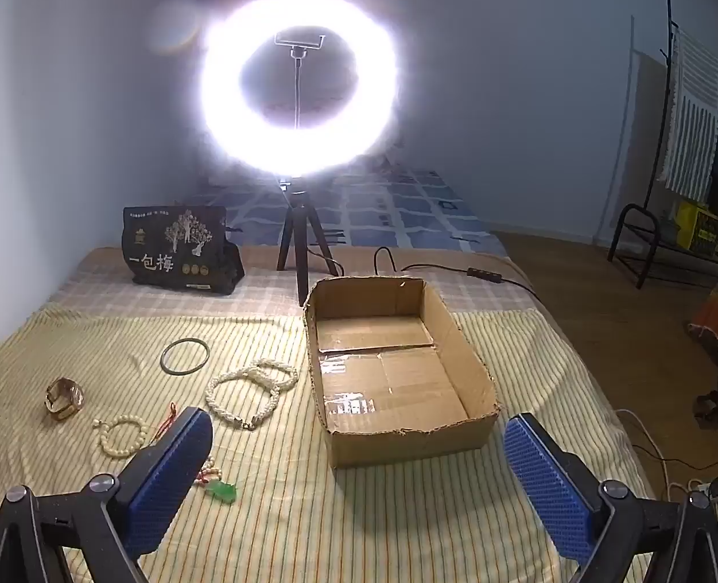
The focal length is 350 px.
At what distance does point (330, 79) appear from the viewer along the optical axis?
1.438ft

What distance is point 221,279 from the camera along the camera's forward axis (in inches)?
21.98

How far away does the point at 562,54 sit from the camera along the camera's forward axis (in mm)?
1343

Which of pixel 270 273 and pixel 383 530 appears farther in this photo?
pixel 270 273

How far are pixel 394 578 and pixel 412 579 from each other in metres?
0.01

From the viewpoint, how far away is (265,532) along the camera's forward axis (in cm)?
24.6

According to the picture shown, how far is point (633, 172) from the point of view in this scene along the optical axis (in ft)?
5.35

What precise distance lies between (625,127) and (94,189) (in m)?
2.50

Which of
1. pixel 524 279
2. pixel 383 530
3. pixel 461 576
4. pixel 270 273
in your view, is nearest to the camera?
pixel 461 576

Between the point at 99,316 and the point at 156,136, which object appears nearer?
the point at 99,316

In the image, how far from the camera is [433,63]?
144.7 cm

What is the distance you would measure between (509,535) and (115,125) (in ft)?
3.64

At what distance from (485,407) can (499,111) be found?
172.3 cm

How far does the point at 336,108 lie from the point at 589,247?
2008 millimetres

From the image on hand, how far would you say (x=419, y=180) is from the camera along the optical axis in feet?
4.78

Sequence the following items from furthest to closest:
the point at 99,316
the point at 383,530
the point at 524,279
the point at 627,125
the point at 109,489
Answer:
1. the point at 627,125
2. the point at 524,279
3. the point at 99,316
4. the point at 383,530
5. the point at 109,489

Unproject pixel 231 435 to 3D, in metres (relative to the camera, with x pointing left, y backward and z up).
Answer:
(0.134, -0.332, -0.150)

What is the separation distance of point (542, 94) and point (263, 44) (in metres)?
1.70

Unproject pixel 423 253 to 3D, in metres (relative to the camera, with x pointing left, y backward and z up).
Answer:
(-0.137, -0.746, 0.081)

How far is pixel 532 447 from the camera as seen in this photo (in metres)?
0.08

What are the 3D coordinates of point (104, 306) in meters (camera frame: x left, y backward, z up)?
(0.457, -0.518, -0.021)

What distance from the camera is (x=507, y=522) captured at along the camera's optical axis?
25.4 cm

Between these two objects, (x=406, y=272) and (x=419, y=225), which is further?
(x=419, y=225)
